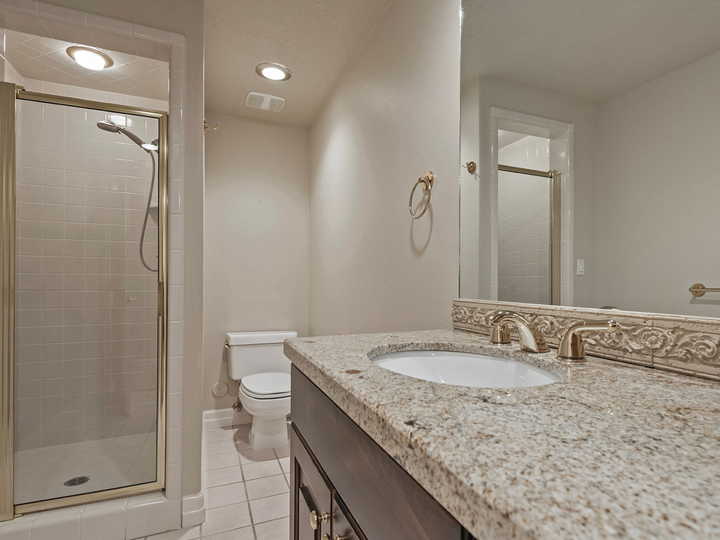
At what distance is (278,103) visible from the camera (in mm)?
2619

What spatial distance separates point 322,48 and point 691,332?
2131 millimetres

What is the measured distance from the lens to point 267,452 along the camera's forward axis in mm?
2404

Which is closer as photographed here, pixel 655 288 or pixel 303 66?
pixel 655 288

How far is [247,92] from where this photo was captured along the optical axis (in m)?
2.59

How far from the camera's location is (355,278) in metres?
2.19

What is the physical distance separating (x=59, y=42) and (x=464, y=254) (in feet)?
6.93

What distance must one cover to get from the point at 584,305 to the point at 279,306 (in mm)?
2475

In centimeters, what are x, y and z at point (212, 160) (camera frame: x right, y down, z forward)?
(-111, -83, 284)

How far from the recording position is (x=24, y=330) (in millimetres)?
1548

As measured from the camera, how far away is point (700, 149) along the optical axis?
0.69 metres

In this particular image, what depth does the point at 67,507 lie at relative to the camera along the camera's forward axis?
61.1 inches

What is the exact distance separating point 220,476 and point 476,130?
215cm

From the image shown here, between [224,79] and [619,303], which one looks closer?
[619,303]

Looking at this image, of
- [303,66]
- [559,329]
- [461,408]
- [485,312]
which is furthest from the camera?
[303,66]

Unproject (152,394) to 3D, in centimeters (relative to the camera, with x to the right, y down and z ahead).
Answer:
(-93, 55, 167)

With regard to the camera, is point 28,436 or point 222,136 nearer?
point 28,436

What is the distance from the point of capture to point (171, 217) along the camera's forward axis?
1640 mm

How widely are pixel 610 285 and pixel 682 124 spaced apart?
1.10ft

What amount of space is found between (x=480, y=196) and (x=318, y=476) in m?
0.93

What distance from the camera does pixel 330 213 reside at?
2.61 m

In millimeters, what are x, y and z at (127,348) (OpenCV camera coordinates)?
(-1047, 353, 1686)

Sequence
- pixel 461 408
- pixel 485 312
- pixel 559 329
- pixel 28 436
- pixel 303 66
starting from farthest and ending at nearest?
pixel 303 66, pixel 28 436, pixel 485 312, pixel 559 329, pixel 461 408
